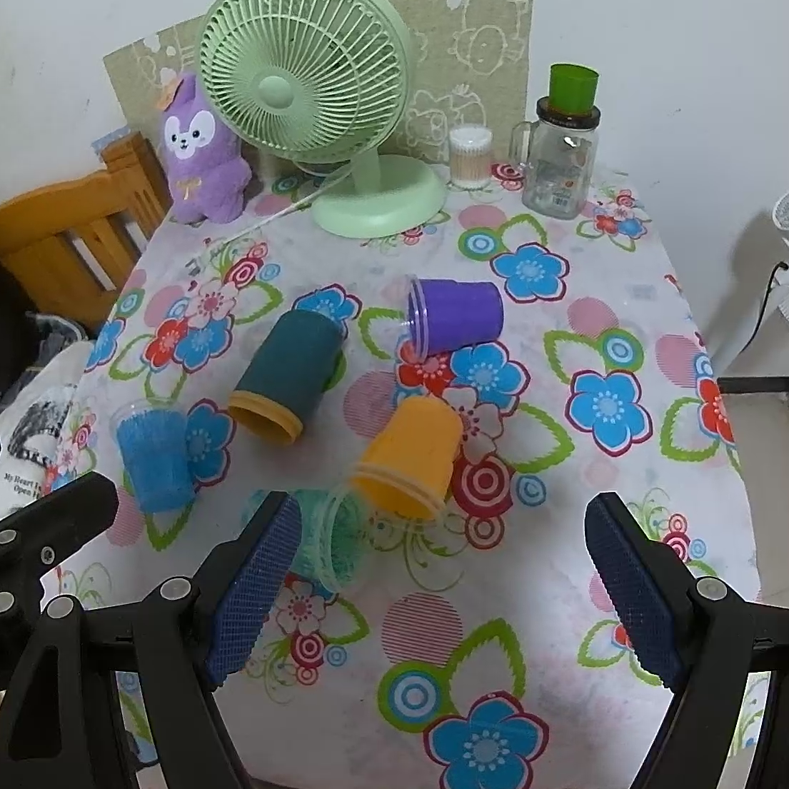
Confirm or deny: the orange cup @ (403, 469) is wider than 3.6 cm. Yes.
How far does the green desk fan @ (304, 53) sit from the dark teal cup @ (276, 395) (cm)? It comes to 27.7 cm.
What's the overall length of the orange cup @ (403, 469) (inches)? Roughly 3.7 in.
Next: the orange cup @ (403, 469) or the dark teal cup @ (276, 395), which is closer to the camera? The orange cup is closer to the camera.
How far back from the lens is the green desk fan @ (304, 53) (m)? It's roughly 0.262 m from the lens.
